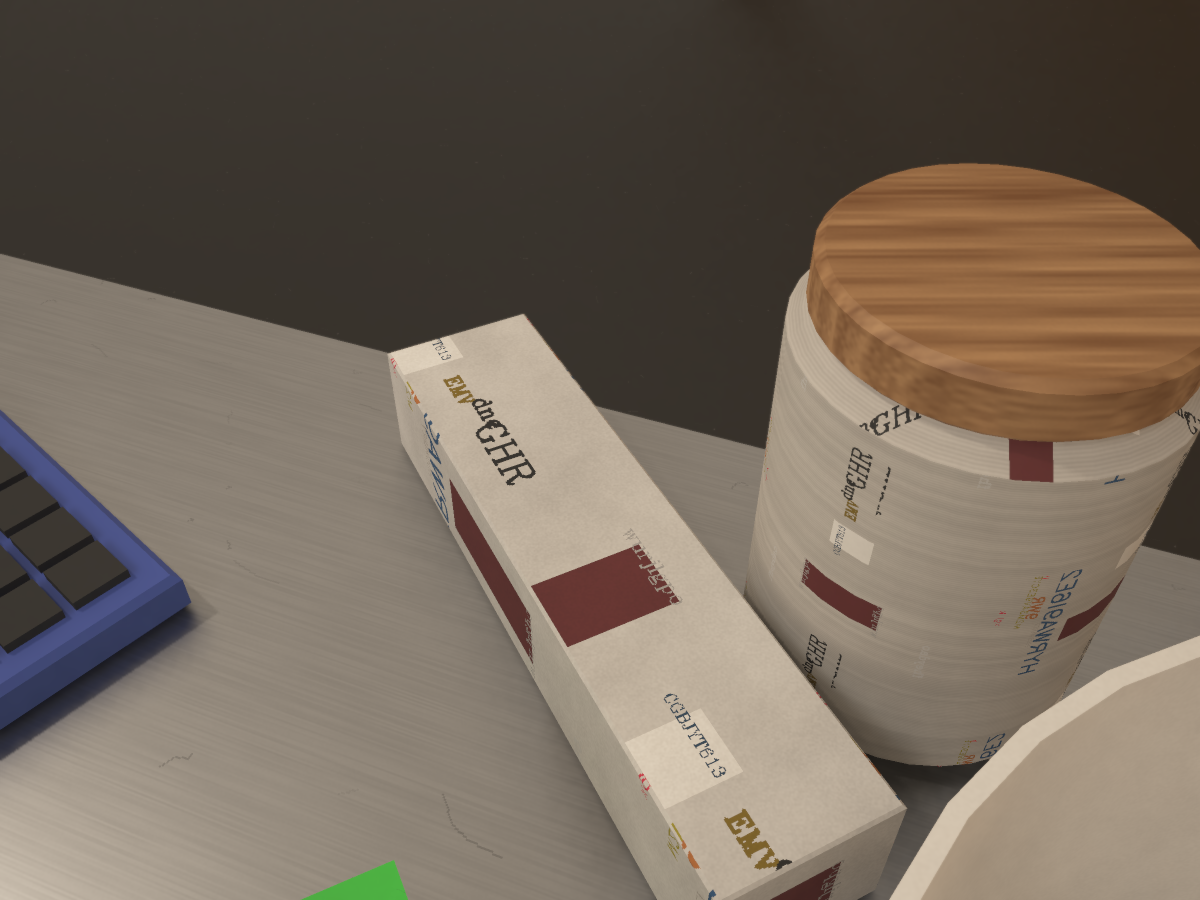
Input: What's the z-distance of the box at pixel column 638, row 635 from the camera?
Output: roughly 25.7cm
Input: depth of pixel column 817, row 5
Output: roughly 291.2cm
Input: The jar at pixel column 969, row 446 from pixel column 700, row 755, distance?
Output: roughly 8.6cm
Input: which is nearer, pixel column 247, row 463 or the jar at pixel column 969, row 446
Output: the jar at pixel column 969, row 446
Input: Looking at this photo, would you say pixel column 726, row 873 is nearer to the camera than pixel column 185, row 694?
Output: yes
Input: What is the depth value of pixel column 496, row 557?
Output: roughly 28.7cm
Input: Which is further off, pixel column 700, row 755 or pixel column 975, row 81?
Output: pixel column 975, row 81
